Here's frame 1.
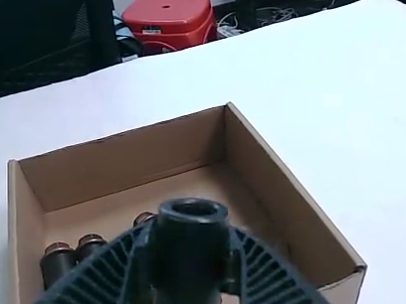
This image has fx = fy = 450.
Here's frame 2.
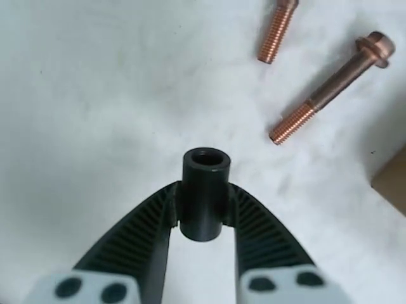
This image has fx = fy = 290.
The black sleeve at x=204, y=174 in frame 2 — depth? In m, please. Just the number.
0.11
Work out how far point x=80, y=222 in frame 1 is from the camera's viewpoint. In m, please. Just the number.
0.30
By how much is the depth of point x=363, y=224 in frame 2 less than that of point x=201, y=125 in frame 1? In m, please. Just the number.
0.12
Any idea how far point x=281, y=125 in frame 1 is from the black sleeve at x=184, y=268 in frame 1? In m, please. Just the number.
0.26
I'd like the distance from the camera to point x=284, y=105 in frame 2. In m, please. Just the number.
0.17
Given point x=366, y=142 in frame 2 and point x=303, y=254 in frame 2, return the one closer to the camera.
point x=303, y=254 in frame 2
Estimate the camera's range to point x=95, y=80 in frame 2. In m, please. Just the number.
0.16
